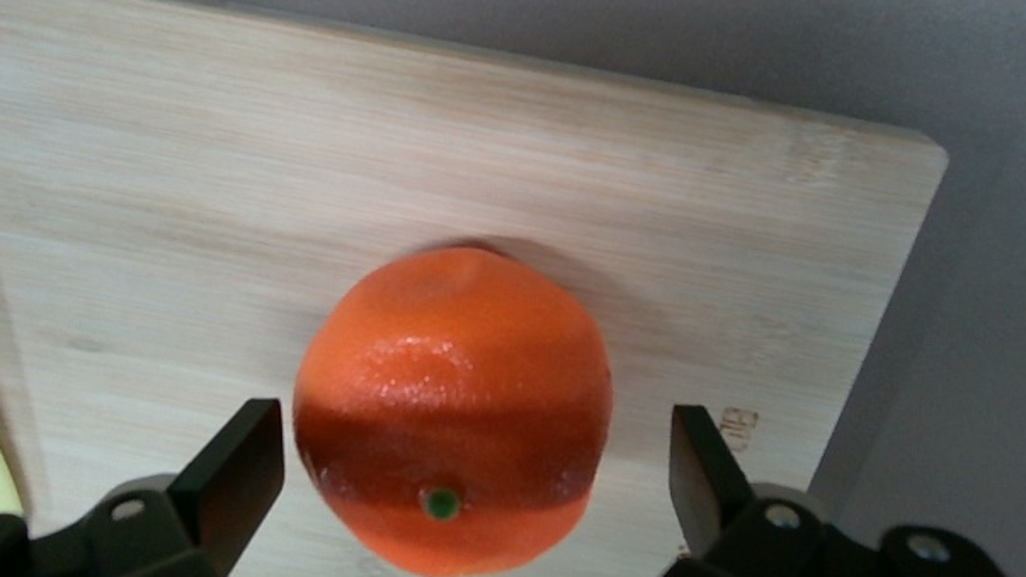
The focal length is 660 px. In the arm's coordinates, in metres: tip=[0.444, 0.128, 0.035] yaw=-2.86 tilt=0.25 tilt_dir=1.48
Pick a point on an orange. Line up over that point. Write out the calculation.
Orange: at (456, 411)
Spot straight below the gripper: (477, 440)
Gap right in the picture ≈ 0.001 m
Gap up in the picture ≈ 0.028 m
Picture right, in the arm's axes = (cos(yaw), sin(yaw)) = (cos(-2.86), sin(-2.86)) = (-0.961, -0.278)
Picture up, in the arm's axes = (-sin(yaw), cos(yaw)) = (0.278, -0.961)
Move = gap right · picture right + gap up · picture up = 0.001 · (-0.961, -0.278) + 0.028 · (0.278, -0.961) = (0.007, -0.027) m
Goal = tip + move = (0.444, 0.128) + (0.007, -0.027) = (0.451, 0.101) m
Distance to move = √(0.007² + (-0.027)²) = 0.028 m
Lined up before the move (within 0.02 m)? 0.028 ≥ 0.02, so no
